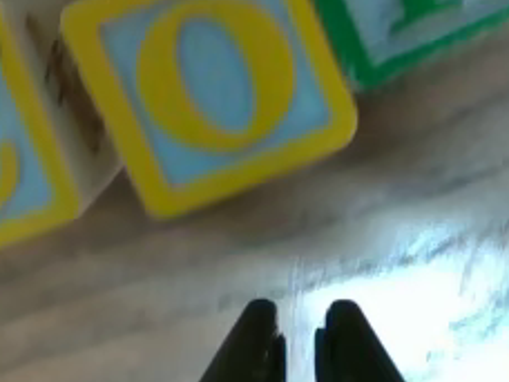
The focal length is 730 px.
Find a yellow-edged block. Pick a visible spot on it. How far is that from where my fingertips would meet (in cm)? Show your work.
Where the fingertips would meet: pixel (285, 343), depth ≈ 9.5 cm
Yellow-edged block: pixel (195, 41), depth ≈ 8.8 cm
Forward = object depth − fingertip depth = 8.8 − 9.5 = -0.7 cm
Right of the fingertips ≈ -1.1 cm
Down from the fingertips ≈ -3.9 cm
Straight-line distance = √(forward² + right² + down²) = √((-0.7)² + (-1.1)² + (-3.9)²) = 4.1 cm
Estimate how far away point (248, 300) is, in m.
0.128
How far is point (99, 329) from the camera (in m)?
0.128
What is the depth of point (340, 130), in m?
0.091
